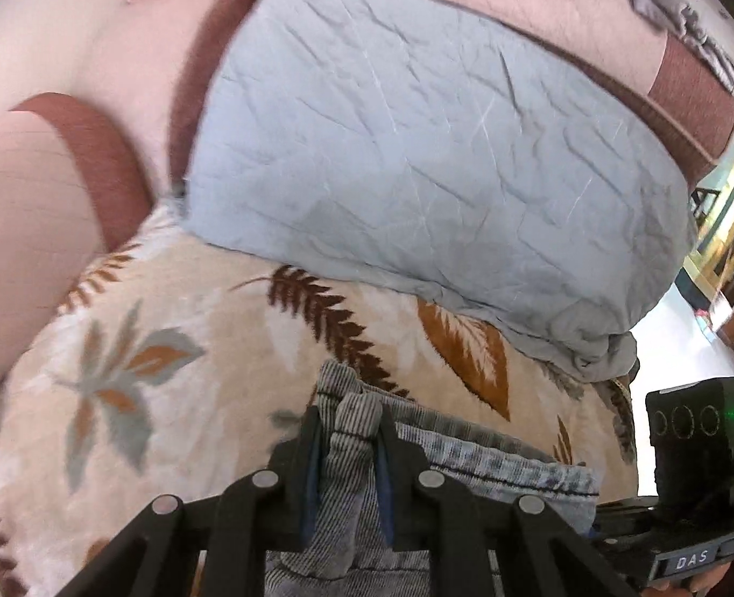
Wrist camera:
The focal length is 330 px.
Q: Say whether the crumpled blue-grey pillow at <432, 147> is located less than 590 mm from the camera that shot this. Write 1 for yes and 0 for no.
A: 1
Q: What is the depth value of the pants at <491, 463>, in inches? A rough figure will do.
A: 5
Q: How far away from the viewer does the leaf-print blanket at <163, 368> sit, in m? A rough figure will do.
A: 0.23
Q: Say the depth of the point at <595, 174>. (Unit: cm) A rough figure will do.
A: 27
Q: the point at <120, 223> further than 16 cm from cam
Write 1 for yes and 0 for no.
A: 1
